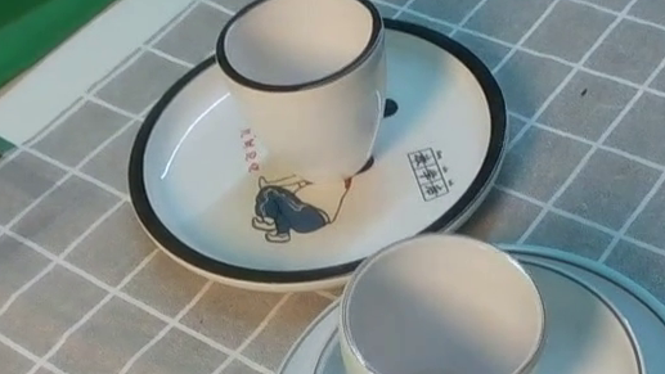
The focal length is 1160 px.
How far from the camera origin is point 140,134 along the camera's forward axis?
61.3 cm

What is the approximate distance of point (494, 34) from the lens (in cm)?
65.7

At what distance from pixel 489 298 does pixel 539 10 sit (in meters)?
0.285

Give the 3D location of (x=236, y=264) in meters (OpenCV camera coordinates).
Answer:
(-0.045, 0.036, 0.551)

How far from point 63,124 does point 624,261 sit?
0.325 m

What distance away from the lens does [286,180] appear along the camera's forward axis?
1.947 feet

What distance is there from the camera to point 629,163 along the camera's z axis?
0.566 m

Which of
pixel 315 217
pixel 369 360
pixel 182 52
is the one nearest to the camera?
pixel 369 360

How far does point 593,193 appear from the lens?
0.557 m

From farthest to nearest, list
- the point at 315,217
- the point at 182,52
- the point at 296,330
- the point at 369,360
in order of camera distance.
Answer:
the point at 182,52, the point at 315,217, the point at 296,330, the point at 369,360

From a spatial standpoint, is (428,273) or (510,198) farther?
(510,198)

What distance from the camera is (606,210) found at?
1.799ft

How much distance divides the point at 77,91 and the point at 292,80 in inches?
7.09

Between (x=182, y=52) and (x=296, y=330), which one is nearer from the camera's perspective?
(x=296, y=330)

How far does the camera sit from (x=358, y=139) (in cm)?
56.6

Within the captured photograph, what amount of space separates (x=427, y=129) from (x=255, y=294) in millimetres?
128

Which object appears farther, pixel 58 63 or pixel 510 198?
pixel 58 63

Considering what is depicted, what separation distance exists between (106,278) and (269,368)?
10.6cm

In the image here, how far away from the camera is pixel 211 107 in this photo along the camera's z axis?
63.2cm

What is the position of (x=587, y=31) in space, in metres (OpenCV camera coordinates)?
(0.141, -0.087, 0.643)

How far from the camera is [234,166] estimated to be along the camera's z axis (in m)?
0.610

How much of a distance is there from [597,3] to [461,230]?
18.5 cm

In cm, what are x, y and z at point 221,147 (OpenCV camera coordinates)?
(-5.7, -2.0, 61.9)
